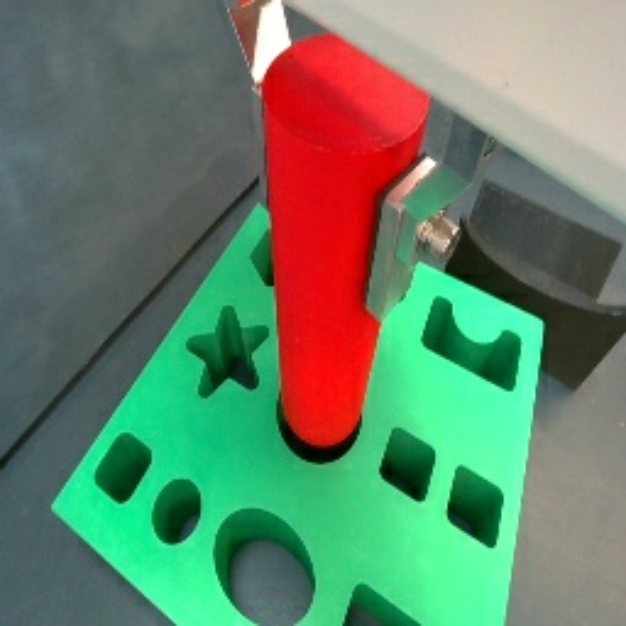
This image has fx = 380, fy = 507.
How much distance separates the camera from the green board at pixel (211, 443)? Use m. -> Around 0.226 meters.
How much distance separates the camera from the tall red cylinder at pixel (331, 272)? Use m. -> Around 0.132 meters.
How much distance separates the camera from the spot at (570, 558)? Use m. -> Around 0.241 meters.
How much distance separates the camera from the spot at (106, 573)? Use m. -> Around 0.238 meters.
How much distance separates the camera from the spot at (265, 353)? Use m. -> Around 0.255 meters.
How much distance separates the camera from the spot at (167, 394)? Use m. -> Around 0.241 meters.
